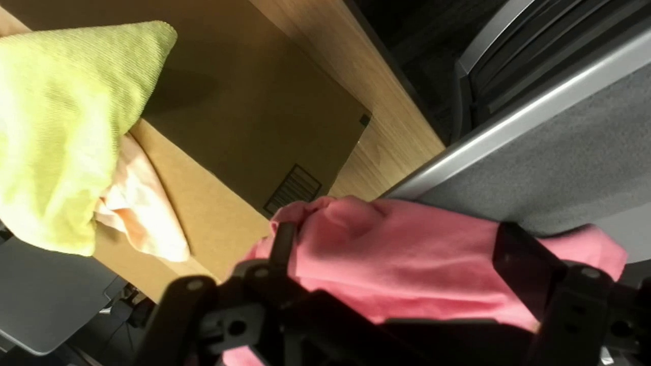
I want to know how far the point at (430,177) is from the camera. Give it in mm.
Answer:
156 mm
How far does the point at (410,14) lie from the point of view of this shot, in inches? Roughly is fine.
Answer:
47 in
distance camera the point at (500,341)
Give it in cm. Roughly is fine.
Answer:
9 cm
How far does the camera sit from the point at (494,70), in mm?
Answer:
639 mm
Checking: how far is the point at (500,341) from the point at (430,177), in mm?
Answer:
78 mm
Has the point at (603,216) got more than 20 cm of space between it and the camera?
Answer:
no
